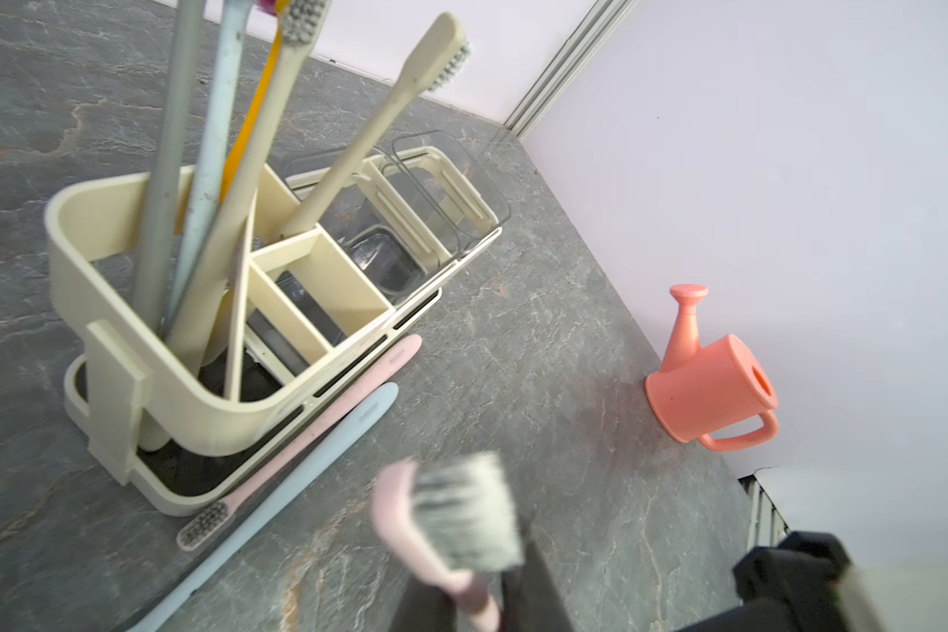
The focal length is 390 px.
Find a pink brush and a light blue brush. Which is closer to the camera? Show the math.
Pink brush: pixel (459, 530), depth ≈ 6.5 cm
Light blue brush: pixel (356, 425), depth ≈ 24.0 cm
Compare the depths: 6.5 < 24.0
Closer: pink brush
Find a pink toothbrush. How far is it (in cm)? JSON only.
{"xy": [219, 513], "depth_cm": 17.3}
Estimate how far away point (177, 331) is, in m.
0.14
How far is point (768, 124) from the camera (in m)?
0.55
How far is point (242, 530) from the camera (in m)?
0.18
